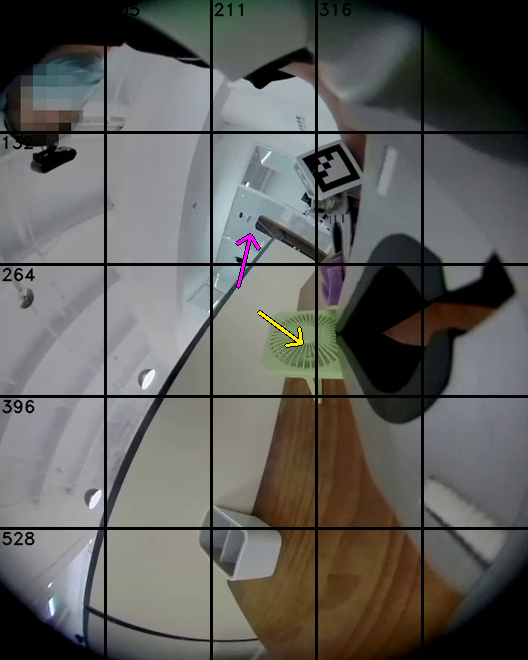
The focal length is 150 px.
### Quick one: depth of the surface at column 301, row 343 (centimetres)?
21 cm

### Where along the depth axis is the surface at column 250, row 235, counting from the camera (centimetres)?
337 cm

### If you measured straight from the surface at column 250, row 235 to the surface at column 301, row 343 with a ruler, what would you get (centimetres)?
396 cm

